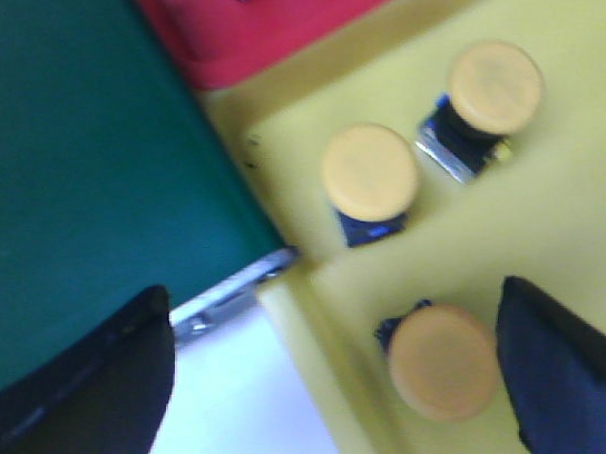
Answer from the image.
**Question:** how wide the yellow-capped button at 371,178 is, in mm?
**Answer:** About 36 mm

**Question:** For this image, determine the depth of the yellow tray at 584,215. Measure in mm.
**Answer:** About 280 mm

